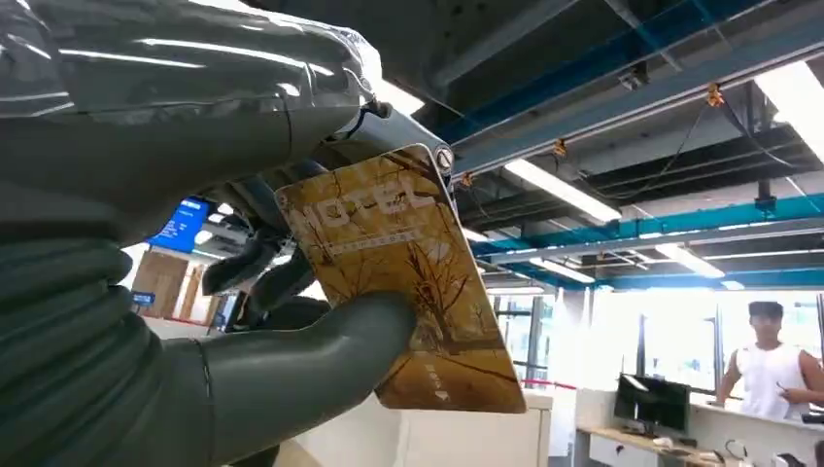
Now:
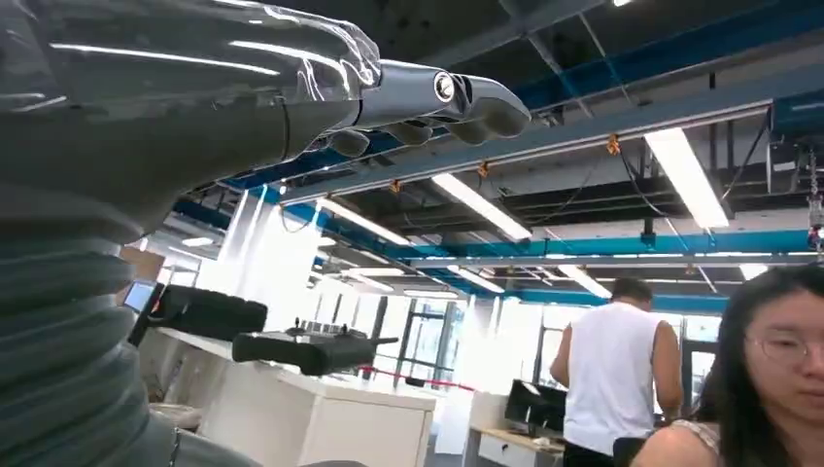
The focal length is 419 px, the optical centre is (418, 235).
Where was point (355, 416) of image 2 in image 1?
[455, 420]
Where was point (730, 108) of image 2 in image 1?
out of view
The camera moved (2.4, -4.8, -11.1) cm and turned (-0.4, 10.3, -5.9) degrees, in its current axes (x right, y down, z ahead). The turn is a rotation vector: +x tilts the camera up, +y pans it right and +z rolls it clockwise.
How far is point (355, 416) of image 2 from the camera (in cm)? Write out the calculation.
Same point in image 1: (455, 420)
Lens distortion: small
Without the rotation = (455, 420) rotated by (0.4, -10.3, 5.9) degrees = (360, 416)
Parallax in x = 360 - 355 = 5 px, too small to triangulate
Depth by eye ≈ 54.5 cm
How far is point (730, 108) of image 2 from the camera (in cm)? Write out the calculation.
Same point in image 1: out of view, so can't triangulate
Depth by eye ≈ 206.1 cm
